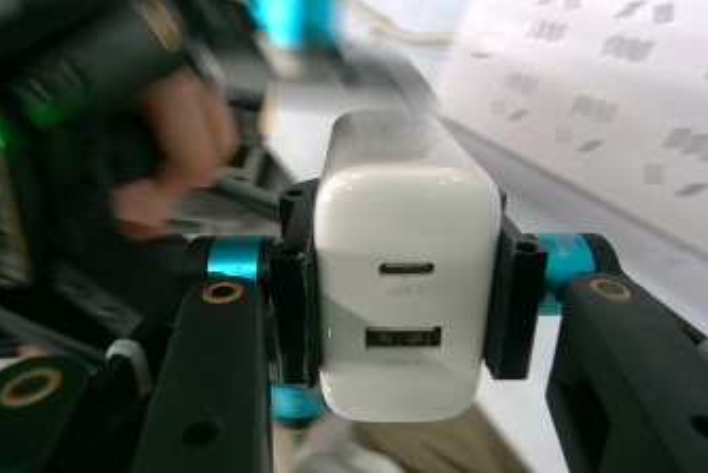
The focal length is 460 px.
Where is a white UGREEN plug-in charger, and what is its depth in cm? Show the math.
Position in the image: (408, 202)
Endpoints: (319, 266), (492, 266)
Size in pixels = 492 - 319 = 173 px
Actual size ~ 3.2 cm
Depth = focal length * actual size / size in pixels = 460 * 3.2 / 173 = 8.5 cm
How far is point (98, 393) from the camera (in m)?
0.06
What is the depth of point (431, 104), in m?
0.28
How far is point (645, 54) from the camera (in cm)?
17.4
